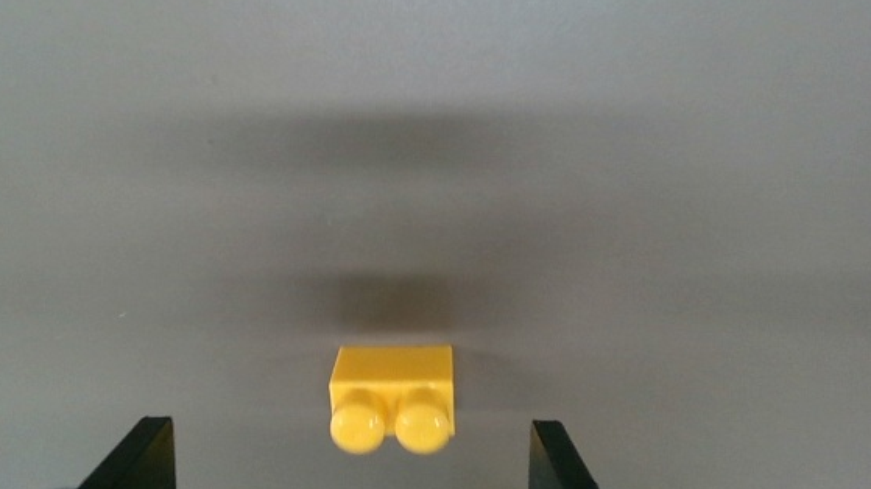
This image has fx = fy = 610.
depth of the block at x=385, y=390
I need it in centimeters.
Somewhere near 29.5 centimeters.
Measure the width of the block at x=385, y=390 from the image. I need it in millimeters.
60 millimeters, roughly.
